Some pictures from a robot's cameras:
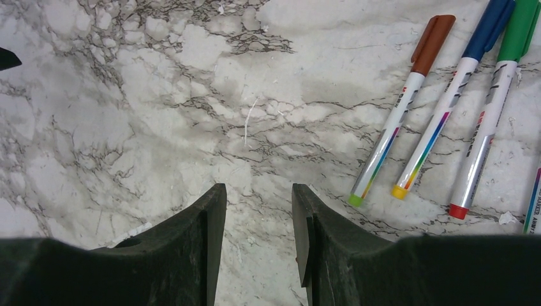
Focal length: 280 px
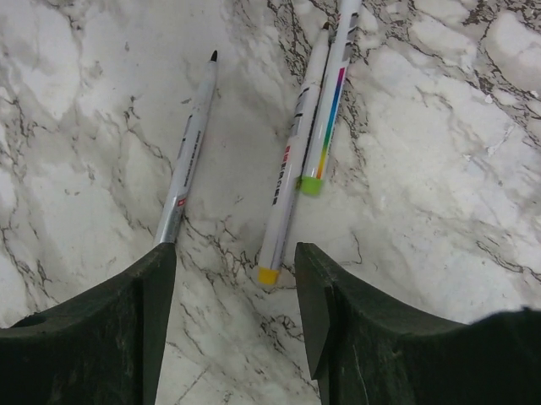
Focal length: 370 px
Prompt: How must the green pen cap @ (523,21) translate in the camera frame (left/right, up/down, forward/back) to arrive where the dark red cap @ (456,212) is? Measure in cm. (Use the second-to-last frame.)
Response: 3.4 to the left / 11.4 down / 0.8 forward

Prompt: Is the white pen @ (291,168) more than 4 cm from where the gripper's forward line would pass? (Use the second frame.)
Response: no

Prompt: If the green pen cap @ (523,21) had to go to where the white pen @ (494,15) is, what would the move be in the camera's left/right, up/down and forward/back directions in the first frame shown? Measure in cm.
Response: 1.2 to the left / 0.7 up / 0.6 forward

